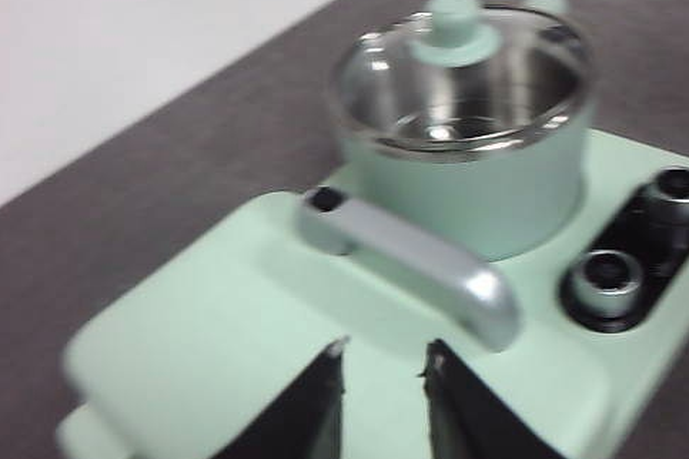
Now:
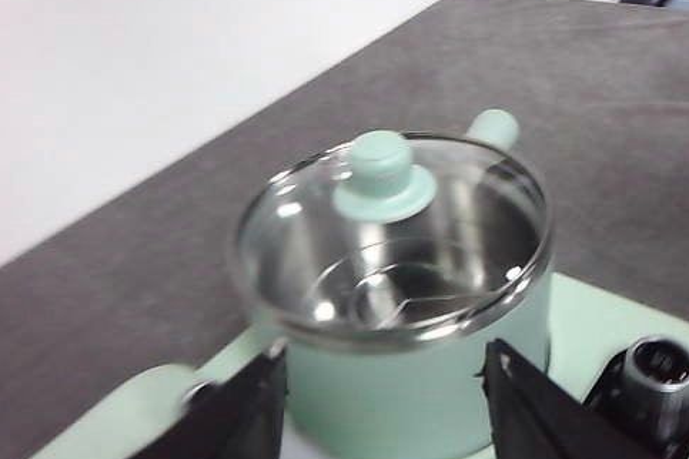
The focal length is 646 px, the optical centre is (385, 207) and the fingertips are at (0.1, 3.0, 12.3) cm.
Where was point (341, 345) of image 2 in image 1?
[421, 155]
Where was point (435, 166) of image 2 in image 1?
[498, 26]
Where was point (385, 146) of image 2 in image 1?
[459, 4]
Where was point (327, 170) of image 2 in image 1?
[405, 32]
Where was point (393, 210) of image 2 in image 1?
[464, 56]
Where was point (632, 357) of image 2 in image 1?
[654, 182]
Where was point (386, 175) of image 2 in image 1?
[461, 27]
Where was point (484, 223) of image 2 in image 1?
[532, 82]
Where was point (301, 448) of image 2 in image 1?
[395, 220]
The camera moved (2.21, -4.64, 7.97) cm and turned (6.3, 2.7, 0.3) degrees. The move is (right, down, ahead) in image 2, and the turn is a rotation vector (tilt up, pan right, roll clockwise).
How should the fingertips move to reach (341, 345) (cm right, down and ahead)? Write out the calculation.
Match in image 1: (421, 155)
Lens distortion: small
With the camera's turn undone = (421, 155) rotated by (-6.3, -2.7, -0.3) degrees = (390, 226)
Parallax in y = 226 − 345 = -119 px
Pixels from centre = 226 − 207 = 19 px
Depth = (focal length × move down − pixels from centre × move ahead) ÷ parallax = (646 × (-4.64) − 19 × 7.97) ÷ (-119) = (-2997.44 − 151.43) ÷ (-119) = -3148.87 ÷ (-119) = 26.5 cm
Right of the camera = (x − centre x) × depth ÷ focal length = (341 − 385) × 26.5 ÷ 646 = -1.8 cm
Down from the camera = (y − centre y) × depth ÷ focal length = (345 − 207) × 26.5 ÷ 646 = 5.7 cm
From the fingertips = (right, down, depth) − fingertips = (-1.8, 5.7, 26.5) − (0.1, 3.0, 12.3) = (-1.9, 2.7, 14.2) cm
Between the fingers? no
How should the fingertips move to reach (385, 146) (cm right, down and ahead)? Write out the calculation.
Match in image 1: (459, 4)
Lens distortion: small
With the camera's turn undone = (459, 4) rotated by (-6.3, -2.7, -0.3) degrees = (426, 80)
Parallax in y = 80 − 146 = -66 px
Pixels from centre = 80 − 207 = -127 px
Depth = (focal length × move down − pixels from centre × move ahead) ÷ parallax = (646 × (-4.64) − (-127) × 7.97) ÷ (-66) = (-2997.44 − (-1012.19)) ÷ (-66) = -1985.25 ÷ (-66) = 30.1 cm
Right of the camera = (x − centre x) × depth ÷ focal length = (385 − 385) × 30.1 ÷ 646 = 0.0 cm
Down from the camera = (y − centre y) × depth ÷ focal length = (146 − 207) × 30.1 ÷ 646 = -2.8 cm
From the fingertips = (right, down, depth) − fingertips = (0.0, -2.8, 30.1) − (0.1, 3.0, 12.3) = (-0.1, -5.8, 17.8) cm
Between the fingers? no
